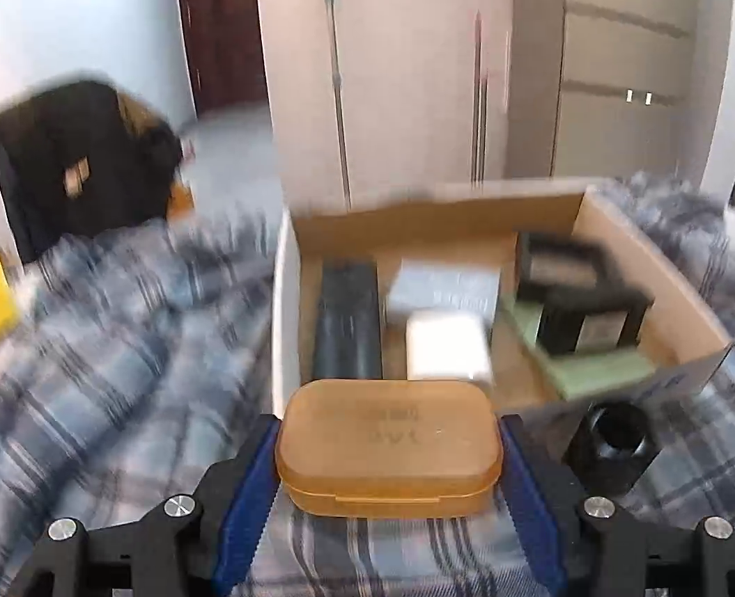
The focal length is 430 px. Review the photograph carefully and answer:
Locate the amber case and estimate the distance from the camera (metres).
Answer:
[386, 447], 0.109 metres

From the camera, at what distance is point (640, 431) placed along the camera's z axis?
147 mm

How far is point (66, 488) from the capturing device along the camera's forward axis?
169 mm

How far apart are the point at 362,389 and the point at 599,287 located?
0.533 feet

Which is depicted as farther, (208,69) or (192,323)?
(208,69)

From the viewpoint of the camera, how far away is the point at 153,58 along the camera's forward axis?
282.7cm

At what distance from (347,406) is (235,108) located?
4442mm

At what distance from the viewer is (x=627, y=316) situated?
0.211 m

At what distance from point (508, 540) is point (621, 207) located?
1.073 ft

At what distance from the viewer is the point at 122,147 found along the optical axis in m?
1.127

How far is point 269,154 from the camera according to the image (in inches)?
109.99

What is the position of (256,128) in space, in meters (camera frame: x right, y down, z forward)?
(-0.956, -1.447, 3.360)

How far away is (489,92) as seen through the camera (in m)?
1.513

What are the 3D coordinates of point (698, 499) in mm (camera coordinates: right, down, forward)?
(162, 99, 146)

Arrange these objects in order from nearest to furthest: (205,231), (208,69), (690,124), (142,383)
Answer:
(142,383) < (205,231) < (690,124) < (208,69)

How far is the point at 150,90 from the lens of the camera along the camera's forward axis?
285.6cm

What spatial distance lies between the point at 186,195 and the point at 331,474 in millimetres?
2255
